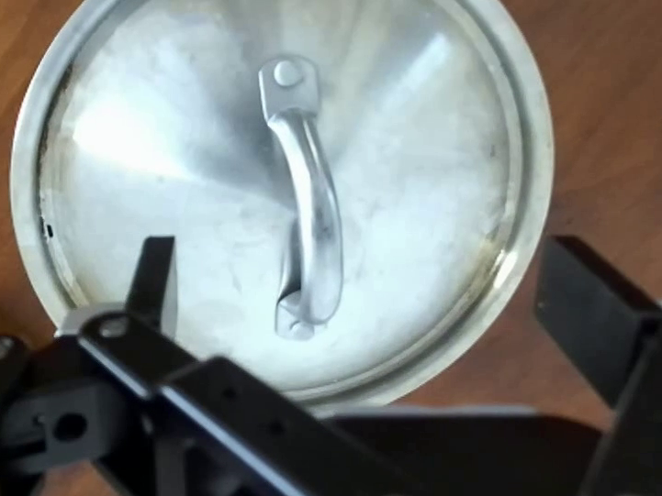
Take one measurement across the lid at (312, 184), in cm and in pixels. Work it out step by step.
True size ≈ 18.5 cm
Opposite edges: (69, 19), (499, 312)
Apparent size = √((499 − 69)² + (312 − 19)²) = 520 px
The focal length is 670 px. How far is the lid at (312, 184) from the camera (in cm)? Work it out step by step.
Distance = focal length × true size ÷ apparent size = 670 × 18.5 ÷ 520 = 23.8 cm
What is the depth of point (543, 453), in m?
0.089
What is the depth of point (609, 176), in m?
0.324
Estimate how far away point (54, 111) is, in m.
0.225
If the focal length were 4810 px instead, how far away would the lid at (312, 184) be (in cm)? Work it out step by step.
Distance = focal length × true size ÷ apparent size = 4810 × 18.5 ÷ 520 = 171.1 cm
